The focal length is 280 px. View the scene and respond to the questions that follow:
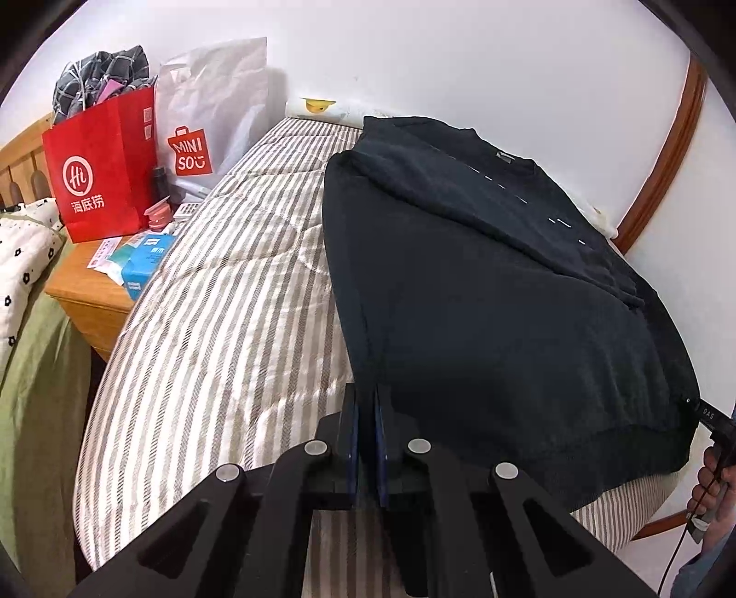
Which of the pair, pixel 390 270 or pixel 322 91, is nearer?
pixel 390 270

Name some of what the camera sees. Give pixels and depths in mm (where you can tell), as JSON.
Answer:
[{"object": "red paper bag", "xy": [99, 170]}, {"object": "black sweatshirt", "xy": [483, 295], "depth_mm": 191}, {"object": "striped bed", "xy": [221, 322], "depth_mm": 147}, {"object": "white shopping bag", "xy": [207, 124], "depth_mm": 328}, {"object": "wooden nightstand", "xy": [88, 285]}]

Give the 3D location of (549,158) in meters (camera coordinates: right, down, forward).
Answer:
(0.435, -0.378, 0.481)

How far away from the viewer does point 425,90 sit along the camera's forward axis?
40.4 cm

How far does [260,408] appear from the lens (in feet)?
0.406

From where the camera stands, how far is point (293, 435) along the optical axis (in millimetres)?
120

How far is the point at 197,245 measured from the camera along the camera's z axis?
0.585 ft

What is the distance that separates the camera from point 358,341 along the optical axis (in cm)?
13.7

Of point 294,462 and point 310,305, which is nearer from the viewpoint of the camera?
point 294,462

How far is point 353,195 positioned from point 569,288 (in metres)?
0.211

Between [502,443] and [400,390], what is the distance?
6.5cm

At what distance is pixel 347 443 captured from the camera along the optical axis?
0.267ft

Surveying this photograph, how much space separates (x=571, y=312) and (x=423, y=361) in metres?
0.145

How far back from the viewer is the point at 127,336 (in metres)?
0.124

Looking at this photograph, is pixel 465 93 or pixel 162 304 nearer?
pixel 162 304

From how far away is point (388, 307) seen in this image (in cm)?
17.0

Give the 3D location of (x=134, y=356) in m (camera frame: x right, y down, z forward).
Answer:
(-0.129, 0.021, 0.118)

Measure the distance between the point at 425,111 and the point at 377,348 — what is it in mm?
526
